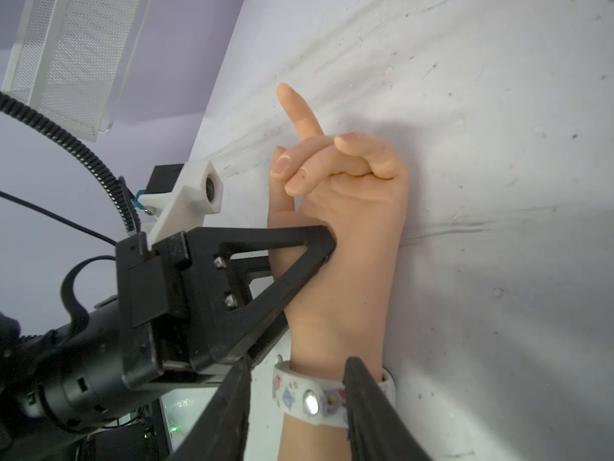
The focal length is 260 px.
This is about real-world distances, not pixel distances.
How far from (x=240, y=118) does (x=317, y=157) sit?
9.85 inches

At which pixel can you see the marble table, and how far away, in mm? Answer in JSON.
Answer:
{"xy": [529, 199], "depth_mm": 116}

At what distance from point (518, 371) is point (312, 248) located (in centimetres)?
9.8

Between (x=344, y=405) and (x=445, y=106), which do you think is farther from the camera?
(x=445, y=106)

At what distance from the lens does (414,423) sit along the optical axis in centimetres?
13.0

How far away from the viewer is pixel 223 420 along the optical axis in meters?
0.07

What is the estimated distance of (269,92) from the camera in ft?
0.97

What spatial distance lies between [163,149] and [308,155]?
0.45m

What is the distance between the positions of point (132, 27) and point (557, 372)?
0.47m

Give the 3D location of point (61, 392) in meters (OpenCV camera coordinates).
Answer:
(-0.113, 0.069, 0.114)

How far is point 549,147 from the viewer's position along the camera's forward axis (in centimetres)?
11.5

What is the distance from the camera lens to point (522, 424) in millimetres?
105

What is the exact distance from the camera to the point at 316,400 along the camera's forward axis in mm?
111

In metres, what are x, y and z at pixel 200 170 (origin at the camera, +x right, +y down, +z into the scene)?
(-0.077, -0.040, 0.181)

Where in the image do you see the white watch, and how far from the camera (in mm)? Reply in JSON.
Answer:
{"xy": [310, 402], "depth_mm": 112}

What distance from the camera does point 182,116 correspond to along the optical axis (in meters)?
0.47

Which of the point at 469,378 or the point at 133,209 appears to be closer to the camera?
the point at 469,378

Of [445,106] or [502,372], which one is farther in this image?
[445,106]

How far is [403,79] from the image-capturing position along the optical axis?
172 millimetres
